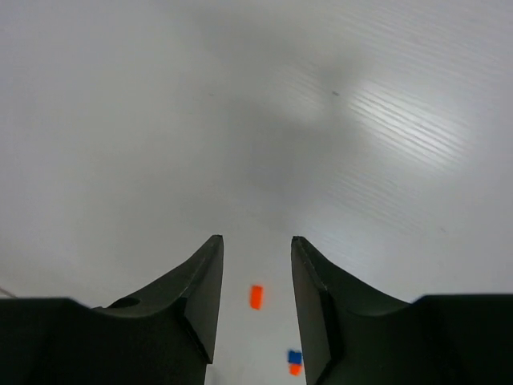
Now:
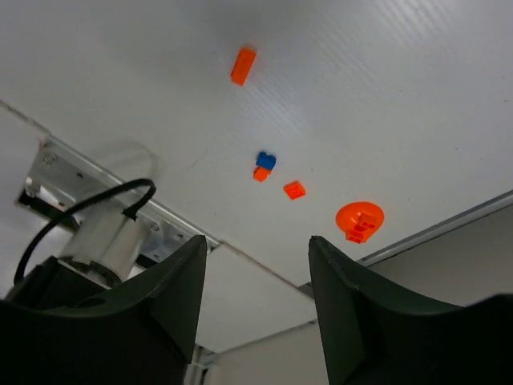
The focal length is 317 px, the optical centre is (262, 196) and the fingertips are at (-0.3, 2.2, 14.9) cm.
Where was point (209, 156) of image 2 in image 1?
[252, 361]
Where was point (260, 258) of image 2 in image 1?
out of view
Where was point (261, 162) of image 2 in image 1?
[292, 359]
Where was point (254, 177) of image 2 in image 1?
[290, 372]
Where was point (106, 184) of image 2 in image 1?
out of view
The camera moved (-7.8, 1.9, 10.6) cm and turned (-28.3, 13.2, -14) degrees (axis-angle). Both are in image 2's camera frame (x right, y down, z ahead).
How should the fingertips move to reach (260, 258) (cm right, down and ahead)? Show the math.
Match in image 1: out of view, so can't triangulate
Depth by eye ≈ 38.6 cm
Right of the camera = (x − centre x) × depth ÷ focal length = (260 − 262) × 38.6 ÷ 317 = -0.2 cm
Down from the camera = (y − centre y) × depth ÷ focal length = (258 − 196) × 38.6 ÷ 317 = 7.5 cm
Offset = (right, down, depth) − fingertips = (-0.2, 7.5, 38.6) − (-0.3, 2.2, 14.9) = (0.1, 5.3, 23.7) cm
Between the fingers? no
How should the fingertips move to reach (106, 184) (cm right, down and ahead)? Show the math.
Match in image 1: out of view, so can't triangulate
Depth by eye ≈ 31.3 cm
Right of the camera ≈ -15.6 cm
Down from the camera ≈ -1.2 cm
Offset = (right, down, depth) − fingertips = (-15.6, -1.2, 31.3) − (-0.3, 2.2, 14.9) = (-15.3, -3.4, 16.4) cm
Between the fingers? no
